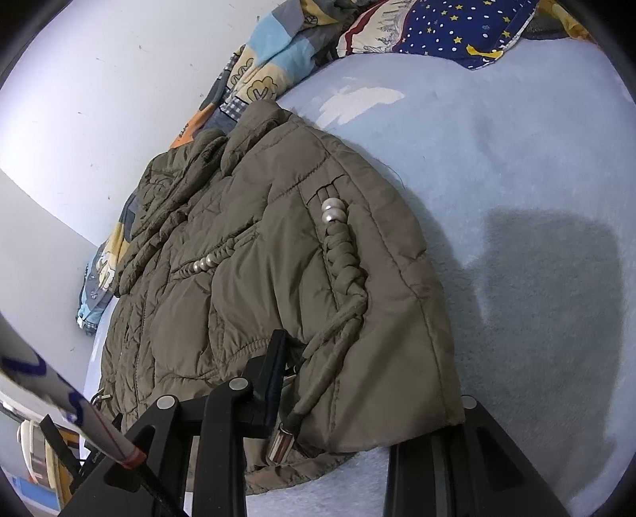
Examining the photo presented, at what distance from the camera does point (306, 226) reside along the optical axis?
12.5cm

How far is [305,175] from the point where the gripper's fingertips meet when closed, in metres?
0.103

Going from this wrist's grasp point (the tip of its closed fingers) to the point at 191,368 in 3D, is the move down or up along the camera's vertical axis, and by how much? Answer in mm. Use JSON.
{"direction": "down", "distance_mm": 21}

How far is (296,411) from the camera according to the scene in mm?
73

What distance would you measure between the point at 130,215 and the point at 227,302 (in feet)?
2.619

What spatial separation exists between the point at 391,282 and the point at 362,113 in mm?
223

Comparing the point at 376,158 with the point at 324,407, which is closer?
the point at 324,407

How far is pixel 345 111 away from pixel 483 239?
237 mm

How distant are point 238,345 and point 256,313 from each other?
0.066 feet

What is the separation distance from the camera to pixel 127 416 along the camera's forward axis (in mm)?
160

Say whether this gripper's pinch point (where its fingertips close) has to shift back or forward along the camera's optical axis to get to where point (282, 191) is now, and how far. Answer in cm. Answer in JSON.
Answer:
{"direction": "forward", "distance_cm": 2.8}

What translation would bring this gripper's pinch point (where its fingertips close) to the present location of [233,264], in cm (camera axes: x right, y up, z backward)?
(-5.2, 4.3, -1.8)

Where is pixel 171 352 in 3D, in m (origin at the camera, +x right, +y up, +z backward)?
(-0.102, -0.056, -0.146)

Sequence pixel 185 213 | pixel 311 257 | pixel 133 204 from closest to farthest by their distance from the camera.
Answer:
pixel 311 257, pixel 185 213, pixel 133 204

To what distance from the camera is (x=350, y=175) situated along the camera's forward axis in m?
0.127

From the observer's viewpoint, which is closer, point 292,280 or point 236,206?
point 292,280

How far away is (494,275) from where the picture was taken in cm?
8.3

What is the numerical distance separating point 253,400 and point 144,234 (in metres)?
0.397

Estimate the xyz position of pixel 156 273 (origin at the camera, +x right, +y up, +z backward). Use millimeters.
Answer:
(-193, 2, -253)

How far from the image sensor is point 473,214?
0.329ft

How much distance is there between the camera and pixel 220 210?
0.221 meters

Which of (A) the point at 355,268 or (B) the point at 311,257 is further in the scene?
(B) the point at 311,257

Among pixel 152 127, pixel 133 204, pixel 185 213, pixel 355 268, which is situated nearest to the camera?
pixel 355 268

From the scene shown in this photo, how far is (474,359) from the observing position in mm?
74

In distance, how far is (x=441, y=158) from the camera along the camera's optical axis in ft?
0.417

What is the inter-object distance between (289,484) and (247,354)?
0.234ft

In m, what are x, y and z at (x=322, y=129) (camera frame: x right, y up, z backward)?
(0.009, 0.168, -0.248)
